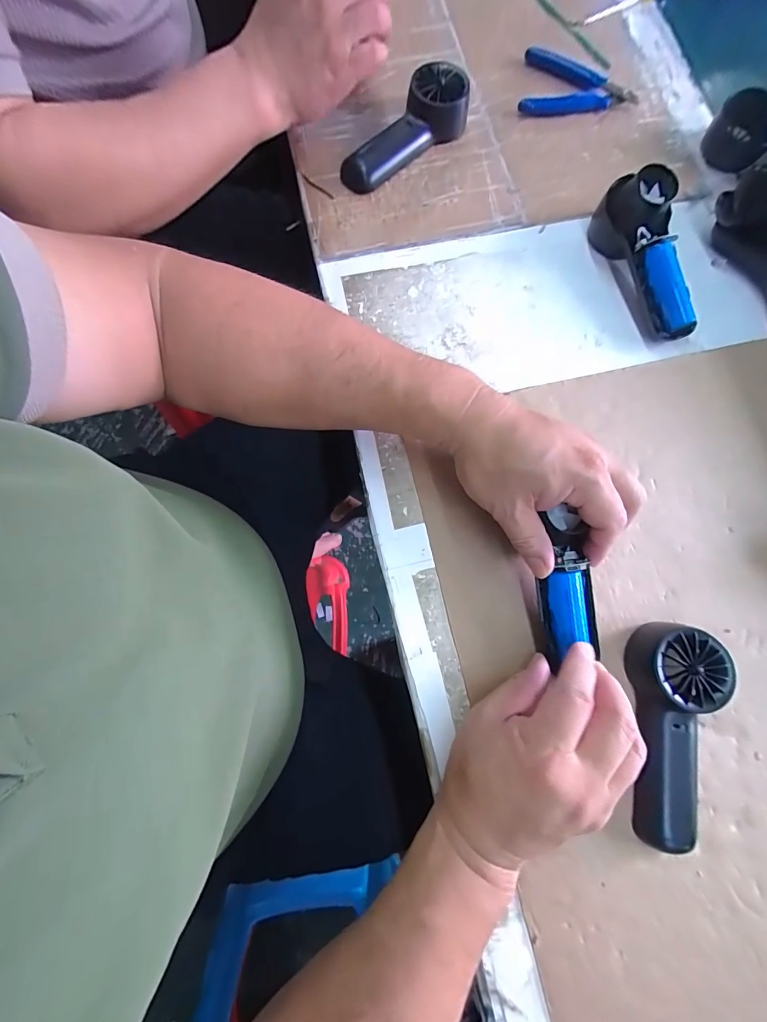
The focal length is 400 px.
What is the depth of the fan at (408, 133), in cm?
38.7
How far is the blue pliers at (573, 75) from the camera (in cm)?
42.1
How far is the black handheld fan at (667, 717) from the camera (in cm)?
28.6
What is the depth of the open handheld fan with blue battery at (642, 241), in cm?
35.9
